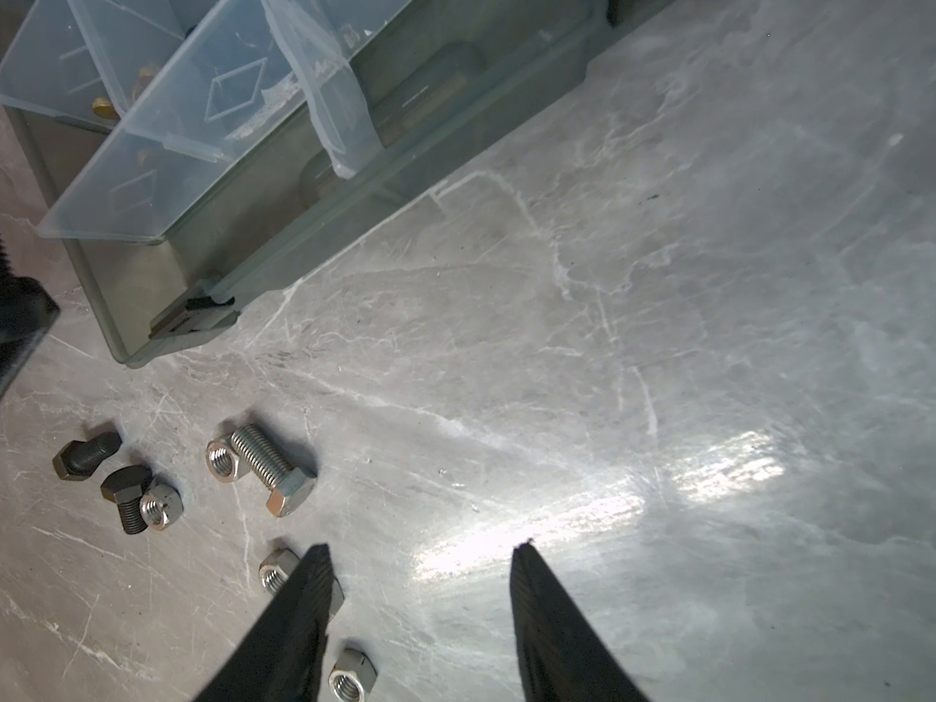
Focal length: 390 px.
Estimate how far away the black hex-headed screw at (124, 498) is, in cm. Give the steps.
Physical size ≈ 3.6 cm
Endpoints: (122, 523), (128, 466)
Apparent size = √((128 - 122)² + (523 - 466)²) = 57 px
Depth = focal length × physical size / apparent size = 390 × 3.6 / 57 = 24.6 cm
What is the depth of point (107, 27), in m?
0.159
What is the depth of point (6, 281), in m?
0.128
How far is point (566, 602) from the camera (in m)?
0.074
